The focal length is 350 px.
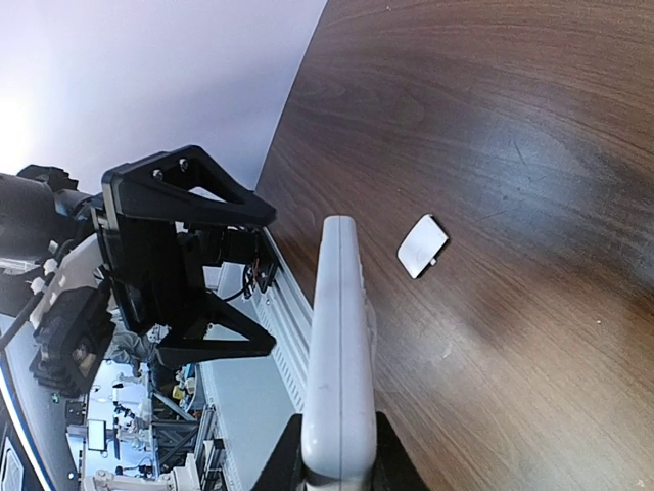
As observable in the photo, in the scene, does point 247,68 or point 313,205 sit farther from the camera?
point 247,68

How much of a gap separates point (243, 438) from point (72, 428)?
10.984ft

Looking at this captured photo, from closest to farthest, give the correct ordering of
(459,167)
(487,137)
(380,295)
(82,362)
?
1. (82,362)
2. (487,137)
3. (459,167)
4. (380,295)

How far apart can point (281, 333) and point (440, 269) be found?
303mm

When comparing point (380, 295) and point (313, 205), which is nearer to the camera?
point (380, 295)

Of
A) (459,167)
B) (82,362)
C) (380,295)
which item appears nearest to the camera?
(82,362)

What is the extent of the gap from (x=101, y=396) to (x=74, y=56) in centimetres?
358.0

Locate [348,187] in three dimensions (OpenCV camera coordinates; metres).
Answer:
(0.021, -0.067, 0.415)

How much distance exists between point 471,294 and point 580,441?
13.4 centimetres

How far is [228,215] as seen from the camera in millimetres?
157

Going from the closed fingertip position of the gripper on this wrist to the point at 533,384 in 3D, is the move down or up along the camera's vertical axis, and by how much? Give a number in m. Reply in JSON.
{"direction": "down", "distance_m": 0.036}

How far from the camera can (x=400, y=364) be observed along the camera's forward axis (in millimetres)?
295

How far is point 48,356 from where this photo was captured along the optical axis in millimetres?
107

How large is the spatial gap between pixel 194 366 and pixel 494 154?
6.262 feet

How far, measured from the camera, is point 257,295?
0.617 metres

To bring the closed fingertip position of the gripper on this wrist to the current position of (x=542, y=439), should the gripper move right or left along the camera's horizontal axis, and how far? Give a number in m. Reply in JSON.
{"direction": "right", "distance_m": 0.133}

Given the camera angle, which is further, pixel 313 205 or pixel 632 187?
pixel 313 205

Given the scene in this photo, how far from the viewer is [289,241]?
21.10 inches

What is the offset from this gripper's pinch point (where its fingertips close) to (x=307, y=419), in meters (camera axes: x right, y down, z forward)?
(-0.007, -0.016, -0.023)

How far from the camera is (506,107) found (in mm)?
235

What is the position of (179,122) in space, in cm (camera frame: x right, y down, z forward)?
(-32.0, -25.4, 65.1)

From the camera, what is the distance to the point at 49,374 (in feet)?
0.360

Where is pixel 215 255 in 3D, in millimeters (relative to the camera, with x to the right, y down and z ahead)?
(-203, 20, 582)

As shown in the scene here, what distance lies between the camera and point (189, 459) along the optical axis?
2.767 ft

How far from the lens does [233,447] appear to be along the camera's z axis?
2.080 ft

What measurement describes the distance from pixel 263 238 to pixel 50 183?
0.414 m

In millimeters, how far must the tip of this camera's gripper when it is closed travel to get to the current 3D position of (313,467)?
31
